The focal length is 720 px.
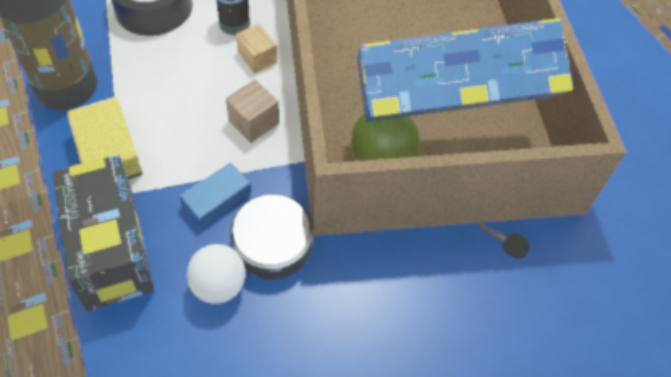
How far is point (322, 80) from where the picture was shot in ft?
2.897

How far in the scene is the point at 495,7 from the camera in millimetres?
962

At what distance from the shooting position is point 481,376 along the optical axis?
0.710 m

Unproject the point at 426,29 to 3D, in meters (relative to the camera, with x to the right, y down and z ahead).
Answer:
(0.119, -0.209, 0.935)

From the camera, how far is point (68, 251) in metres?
0.670

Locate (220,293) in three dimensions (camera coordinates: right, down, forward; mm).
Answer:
(-110, 99, 696)

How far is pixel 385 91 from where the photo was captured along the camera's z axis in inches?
27.31

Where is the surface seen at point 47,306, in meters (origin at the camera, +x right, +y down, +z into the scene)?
(-0.607, 0.248, 1.523)

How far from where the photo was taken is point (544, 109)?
85.6cm

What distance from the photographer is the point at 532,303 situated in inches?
29.53

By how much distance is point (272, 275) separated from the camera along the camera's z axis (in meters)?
0.735

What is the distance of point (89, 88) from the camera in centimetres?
84.7

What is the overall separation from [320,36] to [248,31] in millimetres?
100

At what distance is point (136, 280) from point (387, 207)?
0.847ft

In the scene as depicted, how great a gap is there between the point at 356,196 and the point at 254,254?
4.60 inches
